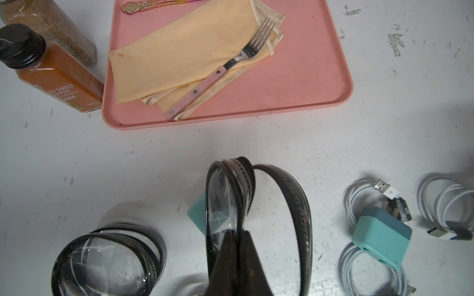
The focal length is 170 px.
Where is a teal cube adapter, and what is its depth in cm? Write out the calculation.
Pixel: (382, 235)
Opposite edges: (370, 255), (395, 217)
Span in pixels = √((395 − 370)² + (255 − 217)²) = 45 px
Actual span ≈ 4.8 cm
Depth = focal length × actual span ÷ span in pixels = 170 × 4.8 ÷ 45 = 18.1 cm
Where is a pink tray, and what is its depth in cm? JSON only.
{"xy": [302, 78], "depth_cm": 26.8}
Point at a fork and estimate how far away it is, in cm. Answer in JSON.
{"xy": [254, 46], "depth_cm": 27.4}
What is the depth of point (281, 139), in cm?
24.5
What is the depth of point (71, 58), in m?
0.21
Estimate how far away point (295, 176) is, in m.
0.23
